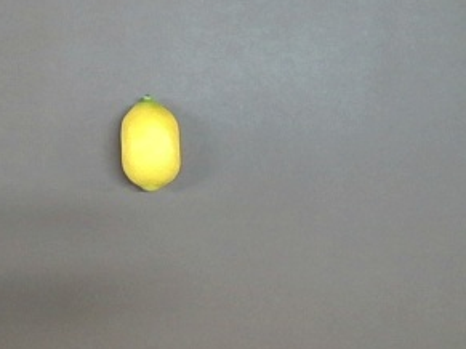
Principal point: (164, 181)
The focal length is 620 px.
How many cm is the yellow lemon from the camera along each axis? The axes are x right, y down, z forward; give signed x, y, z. (-1.2, -3.9, 58.3)
